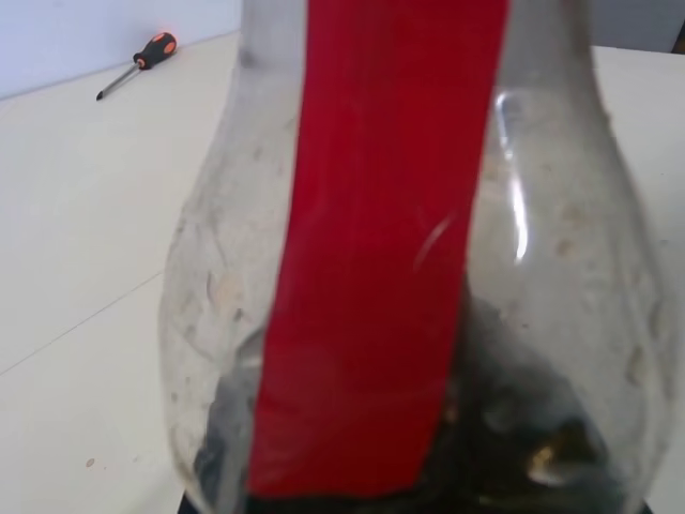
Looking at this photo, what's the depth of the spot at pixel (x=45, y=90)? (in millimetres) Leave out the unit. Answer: 498
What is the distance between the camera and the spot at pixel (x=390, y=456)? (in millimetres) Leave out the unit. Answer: 120
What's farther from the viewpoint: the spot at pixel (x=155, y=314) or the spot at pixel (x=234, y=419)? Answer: spot at pixel (x=155, y=314)
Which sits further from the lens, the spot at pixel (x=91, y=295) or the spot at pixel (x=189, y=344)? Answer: spot at pixel (x=91, y=295)
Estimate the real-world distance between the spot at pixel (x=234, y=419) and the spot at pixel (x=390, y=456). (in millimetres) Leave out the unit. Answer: 50
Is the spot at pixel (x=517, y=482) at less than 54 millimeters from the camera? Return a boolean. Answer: false
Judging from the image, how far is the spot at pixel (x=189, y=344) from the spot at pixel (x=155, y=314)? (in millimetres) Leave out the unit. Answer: 67
